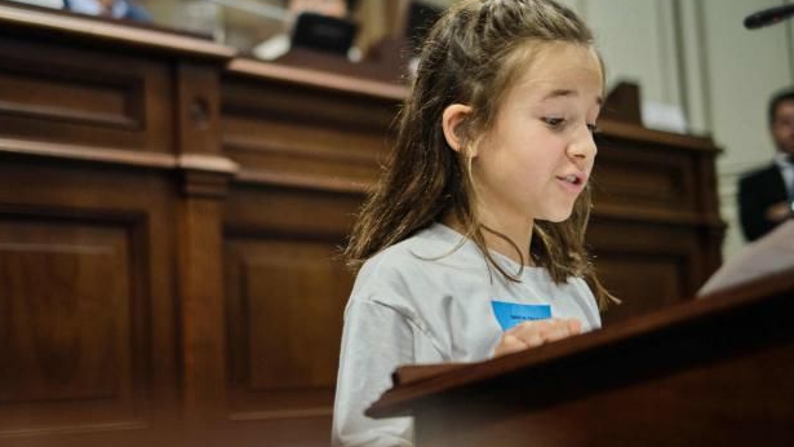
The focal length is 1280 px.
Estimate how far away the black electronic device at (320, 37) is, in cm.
447.3
